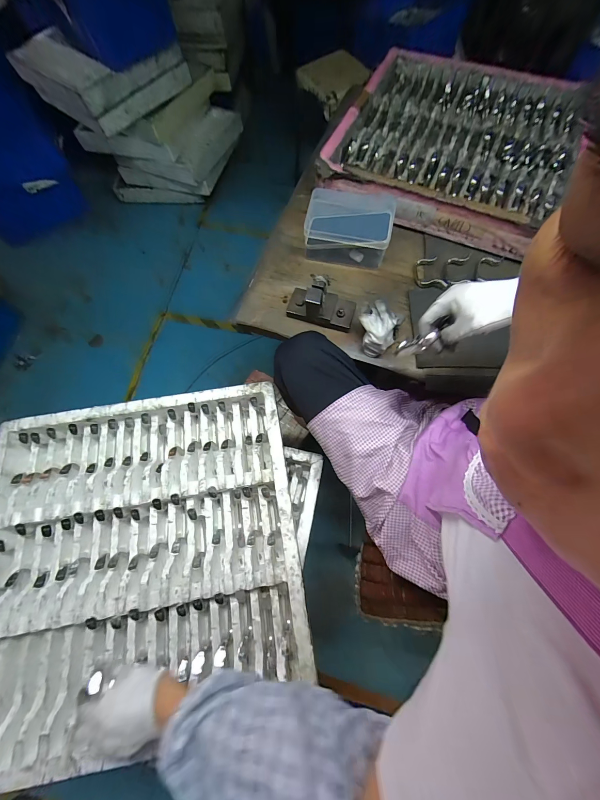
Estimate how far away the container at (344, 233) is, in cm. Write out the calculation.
Endpoints: (304, 220), (392, 233)
True span ≈ 19.5 cm
Span in the image = √((392 - 304)² + (233 - 220)²) = 89 px
Focal length ≈ 290 px
Depth = focal length × true span / span in the image = 290 × 19.5 / 89 = 63.5 cm
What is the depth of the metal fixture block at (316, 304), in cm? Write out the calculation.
Endpoints: (291, 294), (354, 312)
True span ≈ 12.8 cm
Span in the image = √((354 - 291)² + (312 - 294)²) = 66 px
Depth = focal length × true span / span in the image = 290 × 12.8 / 66 = 56.2 cm
